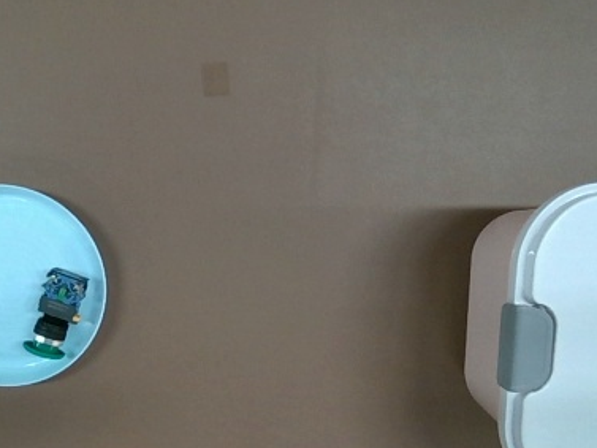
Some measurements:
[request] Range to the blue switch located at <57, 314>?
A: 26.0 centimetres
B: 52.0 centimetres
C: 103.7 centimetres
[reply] B
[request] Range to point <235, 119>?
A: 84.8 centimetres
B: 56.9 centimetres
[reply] B
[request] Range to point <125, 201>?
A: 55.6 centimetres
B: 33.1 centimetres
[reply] A
